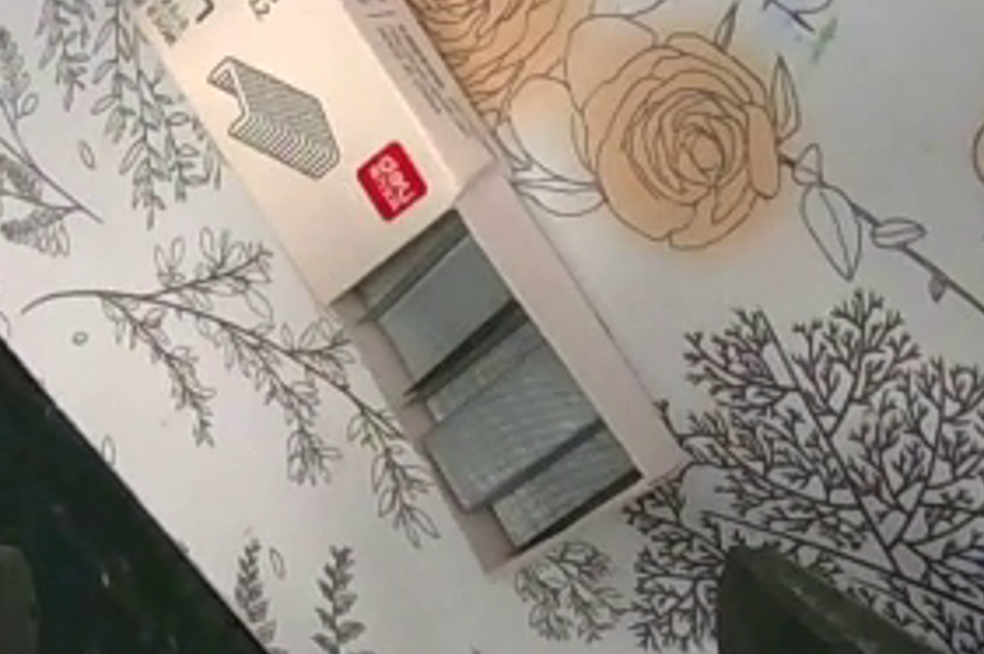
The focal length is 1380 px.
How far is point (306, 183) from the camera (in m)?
0.19
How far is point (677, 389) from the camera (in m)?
0.18
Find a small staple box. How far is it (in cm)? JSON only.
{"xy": [288, 40], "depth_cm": 18.8}
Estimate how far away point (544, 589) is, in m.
0.20
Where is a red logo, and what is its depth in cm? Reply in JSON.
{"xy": [390, 180], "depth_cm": 18.6}
